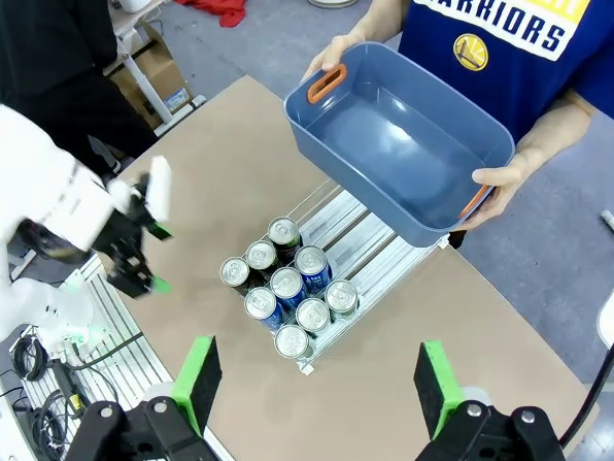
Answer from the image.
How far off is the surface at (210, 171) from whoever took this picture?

~0.845m

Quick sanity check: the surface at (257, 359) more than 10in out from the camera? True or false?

True

